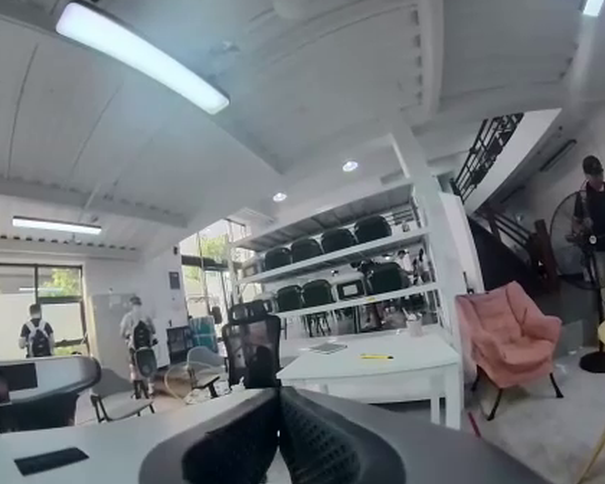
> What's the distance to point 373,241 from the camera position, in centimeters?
186.8 cm
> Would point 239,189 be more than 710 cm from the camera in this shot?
No
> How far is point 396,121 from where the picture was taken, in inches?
97.3 in
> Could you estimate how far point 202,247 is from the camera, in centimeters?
608.9 cm
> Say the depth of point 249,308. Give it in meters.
1.806 m
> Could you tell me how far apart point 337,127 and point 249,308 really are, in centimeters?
236.7 cm
